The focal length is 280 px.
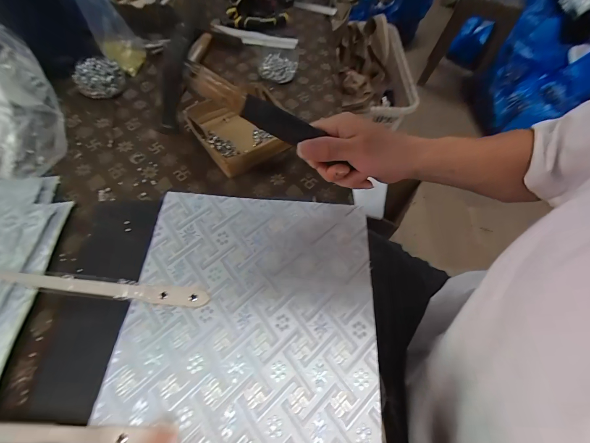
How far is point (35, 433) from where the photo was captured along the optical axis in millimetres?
241

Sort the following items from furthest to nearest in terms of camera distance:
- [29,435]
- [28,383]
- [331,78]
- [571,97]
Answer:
[571,97] → [331,78] → [28,383] → [29,435]

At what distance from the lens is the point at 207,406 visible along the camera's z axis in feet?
0.875

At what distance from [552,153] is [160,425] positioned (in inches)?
18.93

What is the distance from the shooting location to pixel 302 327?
1.003 feet

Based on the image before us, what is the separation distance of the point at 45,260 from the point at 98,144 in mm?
191

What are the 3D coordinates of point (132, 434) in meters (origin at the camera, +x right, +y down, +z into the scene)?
(-0.149, 0.195, 0.253)

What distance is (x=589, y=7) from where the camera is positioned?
1.425 m

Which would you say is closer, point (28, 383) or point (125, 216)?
point (28, 383)

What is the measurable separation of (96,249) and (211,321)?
17.0cm

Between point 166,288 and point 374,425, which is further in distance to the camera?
point 166,288

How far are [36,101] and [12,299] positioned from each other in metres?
0.282

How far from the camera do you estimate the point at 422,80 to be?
5.276 ft

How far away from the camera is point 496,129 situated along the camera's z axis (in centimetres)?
139.1

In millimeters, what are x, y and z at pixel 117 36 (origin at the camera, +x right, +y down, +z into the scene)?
(-318, -332, 495)

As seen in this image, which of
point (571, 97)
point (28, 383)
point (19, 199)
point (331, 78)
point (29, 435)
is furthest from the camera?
point (571, 97)

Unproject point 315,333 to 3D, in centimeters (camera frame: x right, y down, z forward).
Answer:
(2.2, 12.3, 30.4)

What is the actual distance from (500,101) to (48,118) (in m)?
1.743

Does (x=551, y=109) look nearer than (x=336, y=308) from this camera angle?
No

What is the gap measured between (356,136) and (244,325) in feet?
0.771

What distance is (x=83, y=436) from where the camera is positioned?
0.245 meters

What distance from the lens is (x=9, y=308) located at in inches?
11.60

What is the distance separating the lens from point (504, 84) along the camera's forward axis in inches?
52.03
